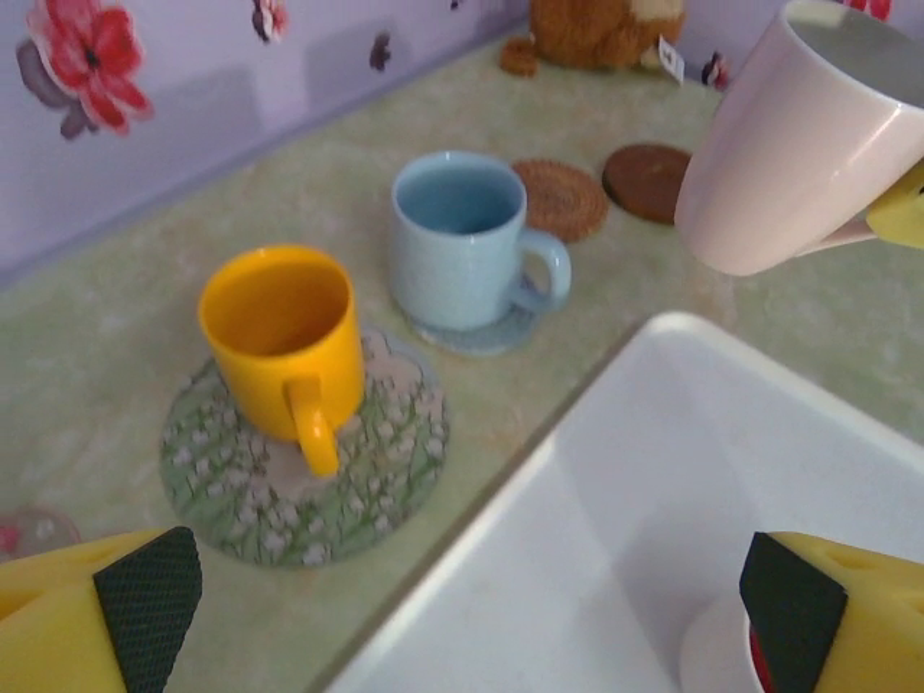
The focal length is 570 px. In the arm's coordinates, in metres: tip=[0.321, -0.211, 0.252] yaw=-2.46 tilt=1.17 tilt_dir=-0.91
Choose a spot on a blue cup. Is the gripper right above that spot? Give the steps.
Blue cup: at (459, 238)
Going straight down, the gripper lands: below the image
Gap right in the image ~ -0.002 m
Gap up in the image ~ 0.231 m
Image right, in the arm's axes = (cos(yaw), sin(yaw)) = (cos(-2.46), sin(-2.46)) = (-0.777, -0.630)
Image up, in the arm's axes = (-sin(yaw), cos(yaw)) = (0.630, -0.777)
Move = gap right * image right + gap up * image up = -0.002 * (-0.777, -0.630) + 0.231 * (0.630, -0.777) = (0.147, -0.178) m
Target = tip + move = (0.321, -0.211) + (0.147, -0.178) = (0.468, -0.389) m
Distance to move = sqrt(0.147**2 + (-0.178)**2) = 0.231 m
Lined up (within 0.02 m)? 0.231 >= 0.02, so no
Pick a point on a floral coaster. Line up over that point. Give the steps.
Floral coaster: at (368, 484)
Going straight down, the gripper lands: below the image
Gap right in the image ~ -0.053 m
Gap up in the image ~ 0.110 m
Image right, in the arm's axes = (cos(yaw), sin(yaw)) = (cos(-2.46), sin(-2.46)) = (-0.777, -0.630)
Image up, in the arm's axes = (-sin(yaw), cos(yaw)) = (0.630, -0.777)
Move = gap right * image right + gap up * image up = -0.053 * (-0.777, -0.630) + 0.110 * (0.630, -0.777) = (0.110, -0.052) m
Target = tip + move = (0.321, -0.211) + (0.110, -0.052) = (0.431, -0.263) m
Distance to move = sqrt(0.110**2 + (-0.052)**2) = 0.122 m
Lined up before moving (within 0.02 m)? 0.122 >= 0.02, so no
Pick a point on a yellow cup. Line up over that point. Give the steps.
Yellow cup: at (282, 337)
Going straight down, the gripper lands: below the image
Gap right in the image ~ -0.117 m
Gap up in the image ~ 0.198 m
Image right, in the arm's axes = (cos(yaw), sin(yaw)) = (cos(-2.46), sin(-2.46)) = (-0.777, -0.630)
Image up, in the arm's axes = (-sin(yaw), cos(yaw)) = (0.630, -0.777)
Move = gap right * image right + gap up * image up = -0.117 * (-0.777, -0.630) + 0.198 * (0.630, -0.777) = (0.216, -0.080) m
Target = tip + move = (0.321, -0.211) + (0.216, -0.080) = (0.537, -0.291) m
Distance to move = sqrt(0.216**2 + (-0.080)**2) = 0.230 m
Lined up before moving (within 0.02 m)? 0.230 >= 0.02, so no
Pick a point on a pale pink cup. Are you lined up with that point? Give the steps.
Pale pink cup: at (794, 137)
Going straight down, the gripper lands: below the image
Gap right in the image ~ 0.124 m
Gap up in the image ~ 0.163 m
Image right, in the arm's axes = (cos(yaw), sin(yaw)) = (cos(-2.46), sin(-2.46)) = (-0.777, -0.630)
Image up, in the arm's axes = (-sin(yaw), cos(yaw)) = (0.630, -0.777)
Move = gap right * image right + gap up * image up = 0.124 * (-0.777, -0.630) + 0.163 * (0.630, -0.777) = (0.006, -0.205) m
Target = tip + move = (0.321, -0.211) + (0.006, -0.205) = (0.327, -0.416) m
Distance to move = sqrt(0.006**2 + (-0.205)**2) = 0.205 m
Lined up (within 0.02 m)? 0.205 >= 0.02, so no
